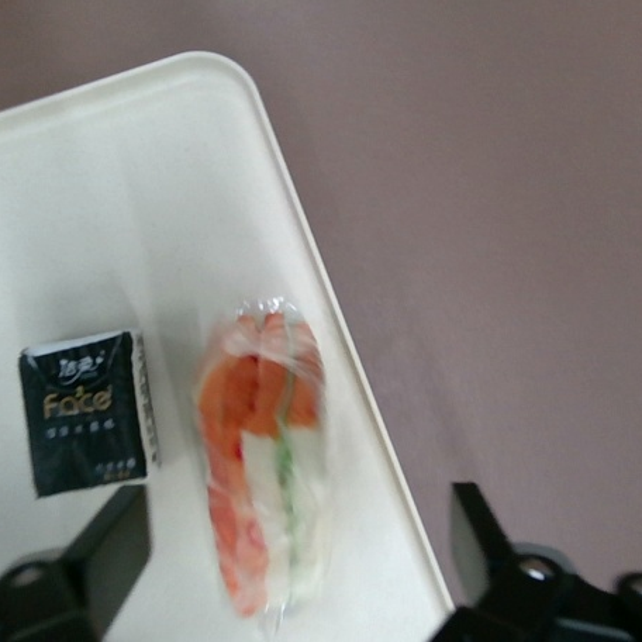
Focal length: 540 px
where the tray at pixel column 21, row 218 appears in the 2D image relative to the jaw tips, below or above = Above
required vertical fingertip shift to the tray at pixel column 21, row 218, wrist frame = Up 8.2 centimeters
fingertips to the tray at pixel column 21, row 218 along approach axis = 15.6 centimeters
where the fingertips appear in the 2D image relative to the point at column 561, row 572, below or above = Above
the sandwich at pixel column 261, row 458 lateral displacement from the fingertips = Left 1.9 centimeters
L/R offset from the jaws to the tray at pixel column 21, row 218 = Left 16.7 centimeters
